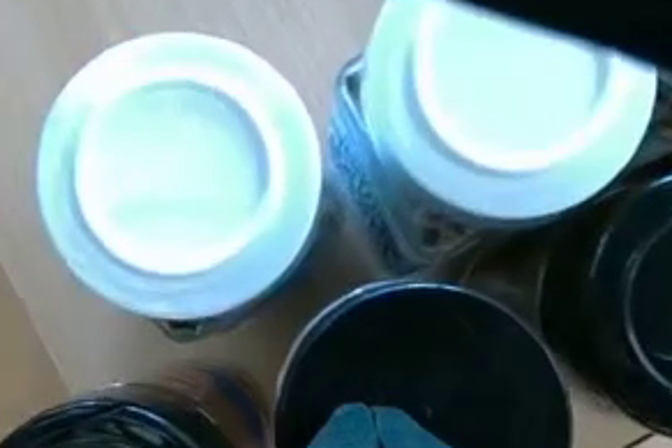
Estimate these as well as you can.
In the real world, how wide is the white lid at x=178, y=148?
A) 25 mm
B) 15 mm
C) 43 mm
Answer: C
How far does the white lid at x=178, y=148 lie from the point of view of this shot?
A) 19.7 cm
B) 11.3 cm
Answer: B
